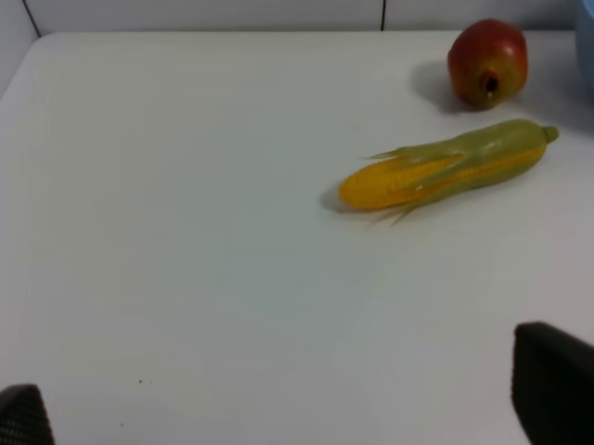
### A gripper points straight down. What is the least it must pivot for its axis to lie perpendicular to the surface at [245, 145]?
0°

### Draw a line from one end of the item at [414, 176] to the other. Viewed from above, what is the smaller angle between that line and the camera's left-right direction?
17°

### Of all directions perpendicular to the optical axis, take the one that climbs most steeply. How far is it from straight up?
49°

